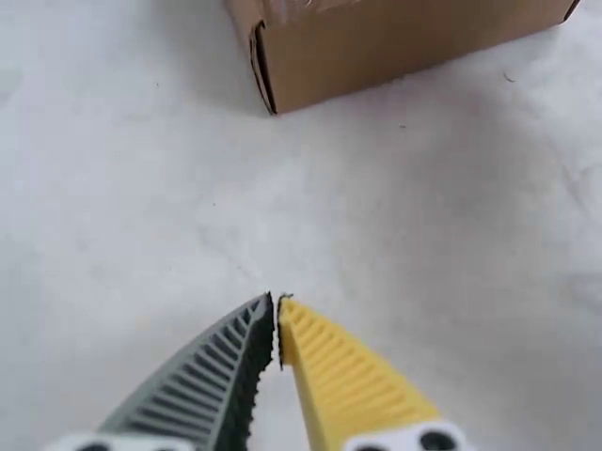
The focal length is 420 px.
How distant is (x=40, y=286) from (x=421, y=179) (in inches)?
6.67

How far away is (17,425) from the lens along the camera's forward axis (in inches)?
6.23

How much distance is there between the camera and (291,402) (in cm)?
15.7

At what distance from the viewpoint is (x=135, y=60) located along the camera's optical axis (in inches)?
8.85

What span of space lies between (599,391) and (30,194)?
0.248 metres

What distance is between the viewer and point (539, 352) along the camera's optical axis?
0.521 feet

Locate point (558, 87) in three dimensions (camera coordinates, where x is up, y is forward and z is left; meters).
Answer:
(0.066, 0.204, -0.123)

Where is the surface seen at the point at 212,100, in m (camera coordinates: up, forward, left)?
(0.063, 0.212, 0.045)

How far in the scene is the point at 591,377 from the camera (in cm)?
15.5

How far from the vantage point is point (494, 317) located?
0.539ft

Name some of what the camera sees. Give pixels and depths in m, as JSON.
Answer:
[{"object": "cardboard box", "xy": [377, 48], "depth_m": 0.182}]

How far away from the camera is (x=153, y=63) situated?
0.223 metres

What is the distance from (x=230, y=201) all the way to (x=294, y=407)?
89mm

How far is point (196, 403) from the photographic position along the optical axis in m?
0.082

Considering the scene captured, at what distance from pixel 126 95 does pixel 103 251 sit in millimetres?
84
